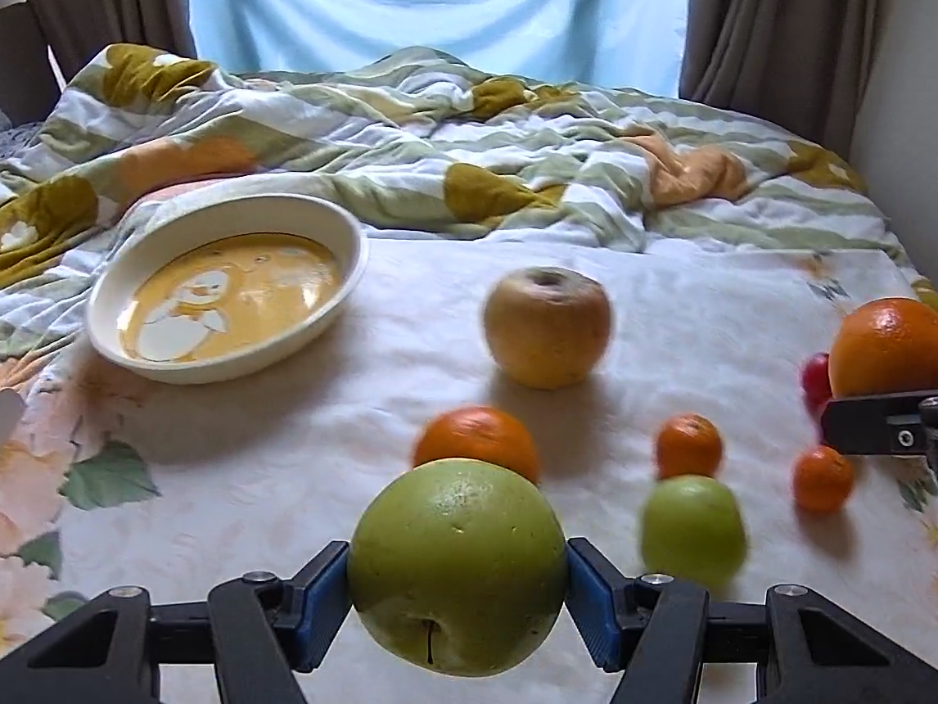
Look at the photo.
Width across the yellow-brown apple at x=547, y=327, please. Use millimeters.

Best guess: 67 mm.

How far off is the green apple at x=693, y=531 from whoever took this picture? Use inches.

9.0 in or so.

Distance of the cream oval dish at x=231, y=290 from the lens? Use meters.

Close to 0.391 m.

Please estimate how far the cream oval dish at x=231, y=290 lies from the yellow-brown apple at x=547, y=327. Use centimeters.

roughly 22.5 cm

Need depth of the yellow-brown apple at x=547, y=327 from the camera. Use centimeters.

29.6 cm.

